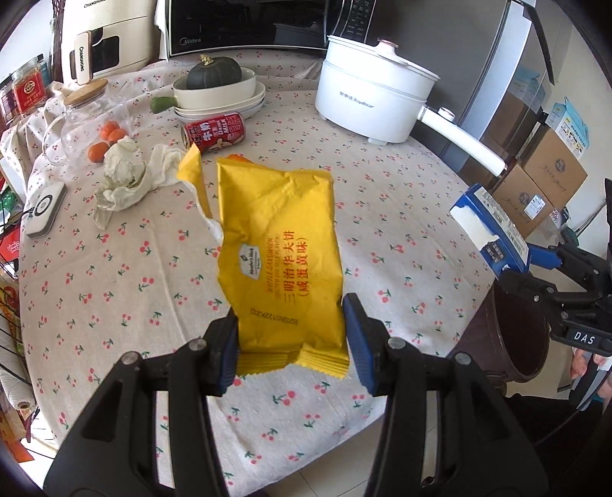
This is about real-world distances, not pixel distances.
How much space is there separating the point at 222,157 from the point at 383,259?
24.4 cm

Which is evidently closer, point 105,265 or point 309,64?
point 105,265

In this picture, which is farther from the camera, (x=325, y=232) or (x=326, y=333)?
(x=325, y=232)

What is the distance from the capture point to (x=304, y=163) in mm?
318

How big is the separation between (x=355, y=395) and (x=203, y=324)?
0.453 feet

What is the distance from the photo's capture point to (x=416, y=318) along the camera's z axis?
19.9cm

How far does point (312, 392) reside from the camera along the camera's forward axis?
0.161 meters

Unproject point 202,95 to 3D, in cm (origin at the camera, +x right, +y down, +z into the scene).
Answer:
(-14.5, -22.5, 29.3)

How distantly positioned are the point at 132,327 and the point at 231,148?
27.0 centimetres

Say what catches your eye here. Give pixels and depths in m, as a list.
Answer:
- yellow wrapper (281, 252): 0.126 m

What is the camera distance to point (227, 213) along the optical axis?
4.80 inches

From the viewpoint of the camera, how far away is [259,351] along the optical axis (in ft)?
0.304

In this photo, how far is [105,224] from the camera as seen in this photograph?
0.211 m

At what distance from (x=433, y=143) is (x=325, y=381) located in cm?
64.7

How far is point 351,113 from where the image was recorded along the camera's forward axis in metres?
0.367

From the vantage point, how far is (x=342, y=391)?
0.521 ft

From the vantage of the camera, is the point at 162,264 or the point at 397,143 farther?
the point at 397,143

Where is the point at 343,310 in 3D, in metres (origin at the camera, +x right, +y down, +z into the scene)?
(0.023, 0.034, 0.111)
